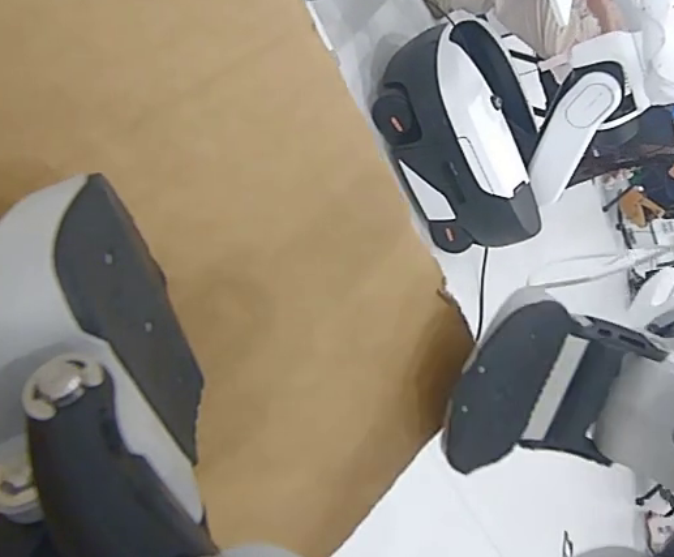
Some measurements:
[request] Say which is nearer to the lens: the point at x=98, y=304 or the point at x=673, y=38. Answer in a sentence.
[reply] Of the two, the point at x=98, y=304 and the point at x=673, y=38, the one nearest the camera is the point at x=98, y=304.
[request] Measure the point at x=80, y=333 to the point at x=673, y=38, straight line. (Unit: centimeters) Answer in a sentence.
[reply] The actual distance between the point at x=80, y=333 and the point at x=673, y=38 is close to 166.7 cm.
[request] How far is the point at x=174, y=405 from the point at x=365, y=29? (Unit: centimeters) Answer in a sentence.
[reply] Going straight from the point at x=174, y=405 to the point at x=365, y=29 covers 194.9 cm.
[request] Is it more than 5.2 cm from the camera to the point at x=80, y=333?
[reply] Yes.
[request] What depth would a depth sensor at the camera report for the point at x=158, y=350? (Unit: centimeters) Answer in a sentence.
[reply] Relative to the camera, the point at x=158, y=350 sits at a depth of 10.7 cm.
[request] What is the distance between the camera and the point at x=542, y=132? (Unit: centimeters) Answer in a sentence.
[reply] The point at x=542, y=132 sits 179.2 cm from the camera.
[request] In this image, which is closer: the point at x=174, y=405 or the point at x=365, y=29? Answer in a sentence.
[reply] Weighing the point at x=174, y=405 against the point at x=365, y=29 for camera distance, the nearer is the point at x=174, y=405.
